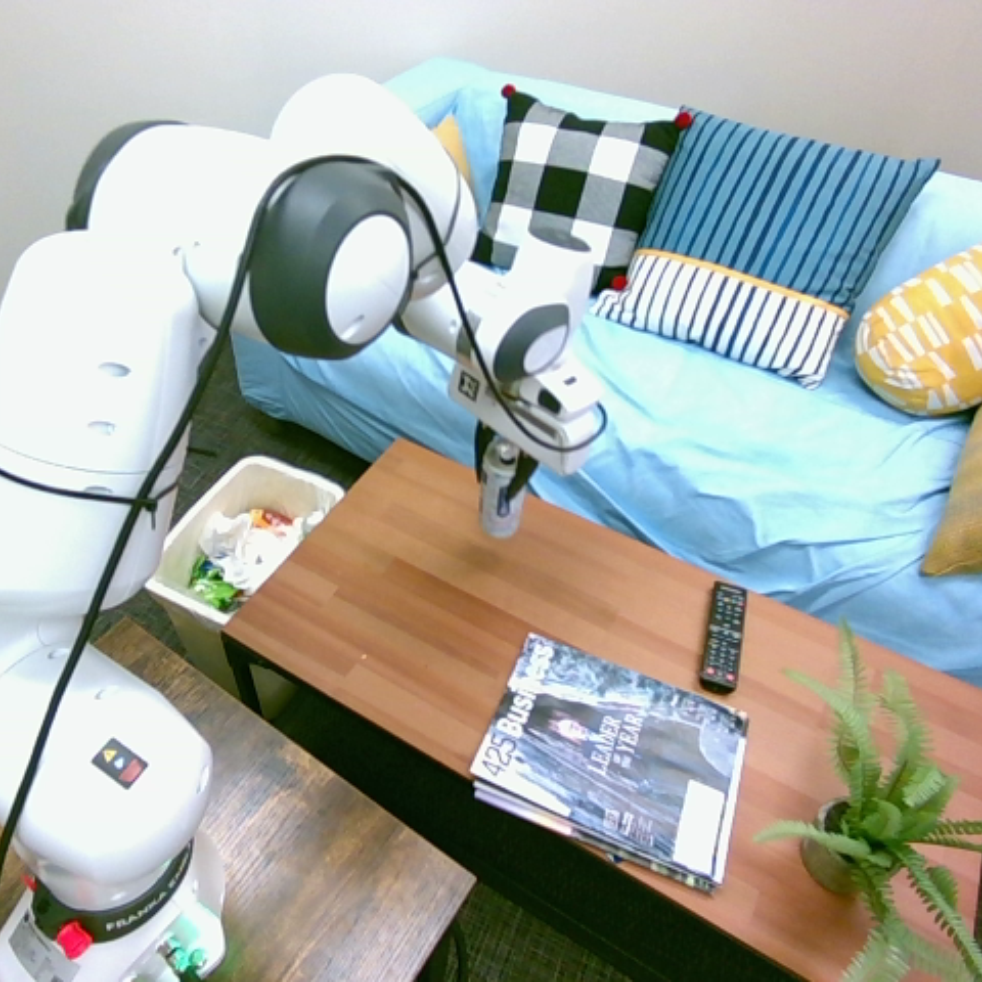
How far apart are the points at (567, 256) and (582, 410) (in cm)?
16.8
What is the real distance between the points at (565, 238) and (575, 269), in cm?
3.7
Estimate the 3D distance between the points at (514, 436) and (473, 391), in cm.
7.8
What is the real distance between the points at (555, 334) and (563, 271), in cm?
6.4
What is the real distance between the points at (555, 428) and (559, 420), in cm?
2.5
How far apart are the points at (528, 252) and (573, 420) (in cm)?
19.2
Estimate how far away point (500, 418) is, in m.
0.97
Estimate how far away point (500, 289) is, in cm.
78.7
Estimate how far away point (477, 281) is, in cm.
79.9
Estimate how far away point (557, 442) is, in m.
0.92
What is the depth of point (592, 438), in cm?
91.2
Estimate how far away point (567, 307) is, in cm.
80.7
